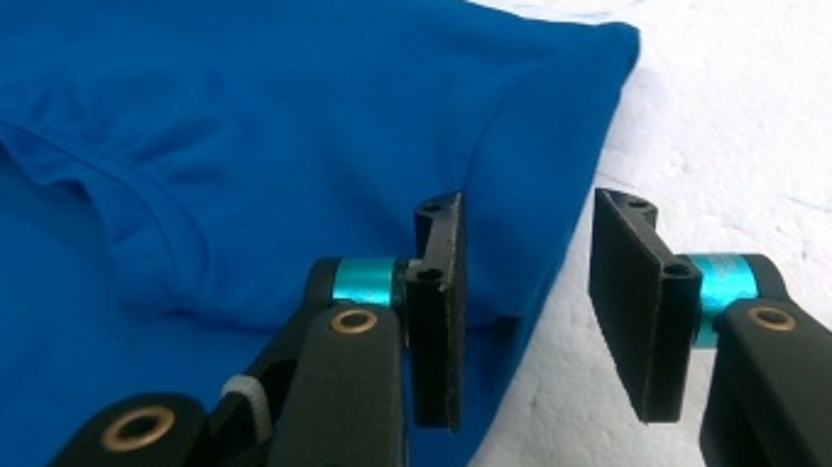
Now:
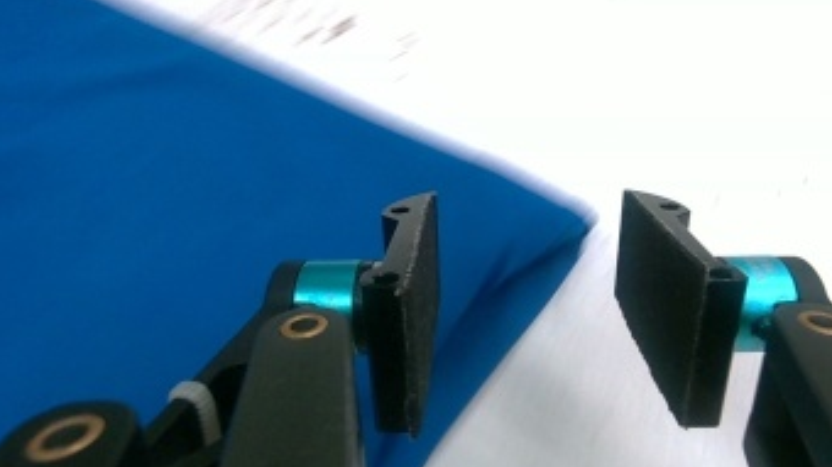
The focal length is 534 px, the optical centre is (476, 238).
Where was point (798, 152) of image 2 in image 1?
[825, 197]
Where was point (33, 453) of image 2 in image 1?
on the gripper
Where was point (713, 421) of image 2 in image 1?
on the gripper
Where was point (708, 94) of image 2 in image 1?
[711, 127]
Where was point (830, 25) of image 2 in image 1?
out of view
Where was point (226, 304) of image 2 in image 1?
hidden
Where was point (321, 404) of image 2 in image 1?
on the gripper
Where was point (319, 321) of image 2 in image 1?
on the gripper
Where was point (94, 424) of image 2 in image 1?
on the gripper
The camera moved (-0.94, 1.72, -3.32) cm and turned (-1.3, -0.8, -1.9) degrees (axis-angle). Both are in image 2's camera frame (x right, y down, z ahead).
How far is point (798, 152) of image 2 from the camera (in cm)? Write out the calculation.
Match in image 1: (825, 197)
Lens distortion: small
Without the rotation = (825, 197) rotated by (1.3, 0.8, 1.9) degrees = (838, 196)
Parallax in y = 196 - 152 = 44 px
Pixels from centre = 196 - 238 = -42 px
Depth = (focal length × move down - pixels from centre × move ahead) / parallax = (534 × 1.72 - (-42) × (-3.32)) / 44 = (918.48 - 139.44) / 44 = 779.04 / 44 = 17.7 cm
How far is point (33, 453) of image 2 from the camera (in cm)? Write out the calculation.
Match in image 1: it moves with the camera, so can't triangulate
Depth ≈ 5.2 cm
